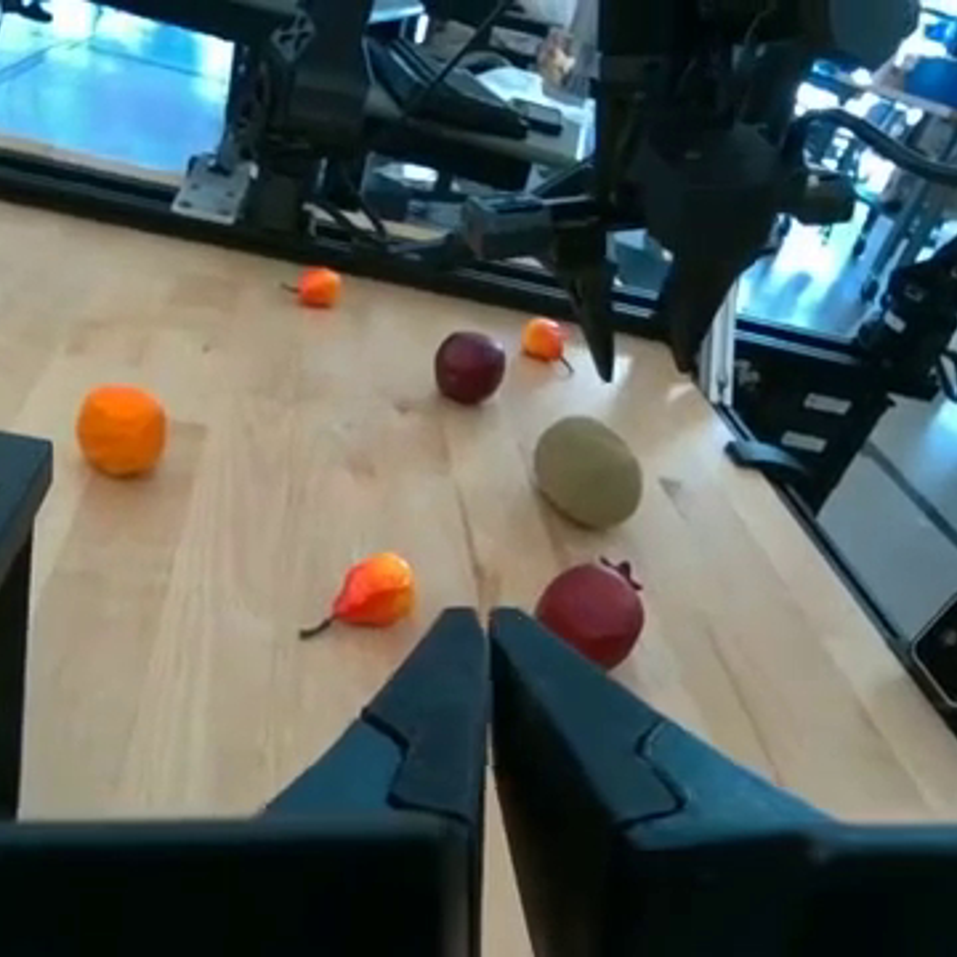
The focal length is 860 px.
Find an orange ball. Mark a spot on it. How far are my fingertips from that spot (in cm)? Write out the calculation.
Where the fingertips would meet: at (480, 637), depth ≈ 11.0 cm
Orange ball: at (118, 424), depth ≈ 40.1 cm
Ahead = object depth − fingertip depth = 40.1 − 11.0 = 29.1 cm
Right of the fingertips ≈ -14.2 cm
Down from the fingertips ≈ -4.8 cm
Total distance = √(ahead² + right² + down²) = √(29.1² + (-14.2)² + (-4.8)²) = 32.7 cm
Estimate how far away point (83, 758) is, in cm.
28.4
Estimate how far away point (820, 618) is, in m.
0.465
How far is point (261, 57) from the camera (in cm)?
66.2
